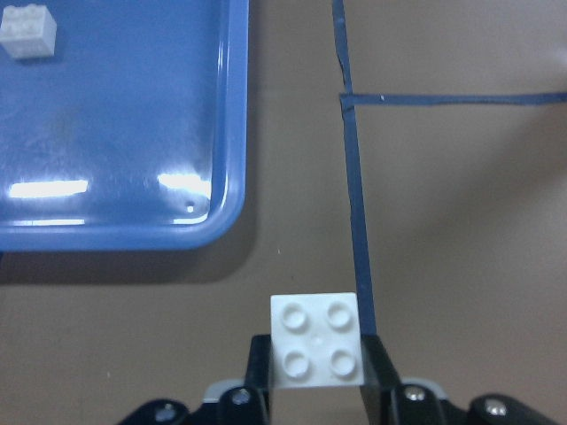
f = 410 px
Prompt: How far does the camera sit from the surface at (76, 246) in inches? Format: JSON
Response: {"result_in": 9.5}

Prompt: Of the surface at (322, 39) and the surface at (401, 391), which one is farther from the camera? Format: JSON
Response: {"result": "surface at (322, 39)"}

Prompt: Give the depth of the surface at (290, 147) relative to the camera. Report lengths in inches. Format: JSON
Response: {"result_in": 11.8}

